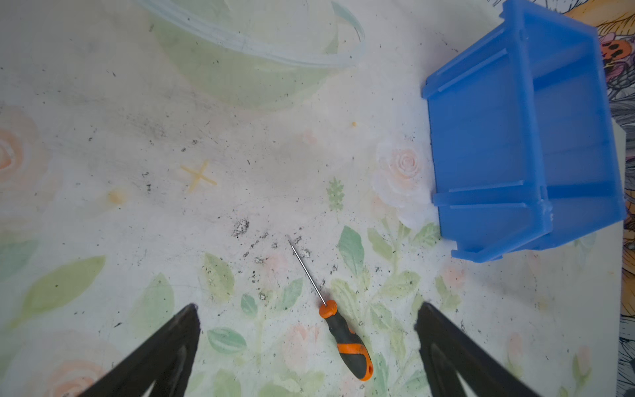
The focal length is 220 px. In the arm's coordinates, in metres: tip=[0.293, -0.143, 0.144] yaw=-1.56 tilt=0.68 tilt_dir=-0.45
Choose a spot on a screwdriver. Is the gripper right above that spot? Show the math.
Screwdriver: at (351, 348)
Going straight down, the gripper lands at: (262, 266)
Gap right in the image: about 0.085 m
Gap up in the image: about -0.074 m
Image right, in the arm's axes = (cos(yaw), sin(yaw)) = (cos(-1.56), sin(-1.56)) = (0.011, -1.000)
Image up, in the arm's axes = (-sin(yaw), cos(yaw)) = (1.000, 0.011)
Move = gap right * image right + gap up * image up = 0.085 * (0.011, -1.000) + (-0.074) * (1.000, 0.011) = (-0.073, -0.086) m
Target = tip + move = (0.293, -0.143) + (-0.073, -0.086) = (0.220, -0.229) m
Distance to move = sqrt((-0.073)^2 + (-0.086)^2) = 0.113 m
Lined up (within 0.02 m)? 0.113 >= 0.02, so no
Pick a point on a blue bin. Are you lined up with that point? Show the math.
Blue bin: at (528, 174)
Going straight down, the gripper lands at: (262, 266)
Gap right in the image: about 0.213 m
Gap up in the image: about 0.078 m
Image right, in the arm's axes = (cos(yaw), sin(yaw)) = (cos(-1.56), sin(-1.56)) = (0.011, -1.000)
Image up, in the arm's axes = (-sin(yaw), cos(yaw)) = (1.000, 0.011)
Move = gap right * image right + gap up * image up = 0.213 * (0.011, -1.000) + 0.078 * (1.000, 0.011) = (0.080, -0.212) m
Target = tip + move = (0.293, -0.143) + (0.080, -0.212) = (0.373, -0.355) m
Distance to move = sqrt(0.080^2 + (-0.212)^2) = 0.227 m
Lined up (within 0.02 m)? 0.227 >= 0.02, so no
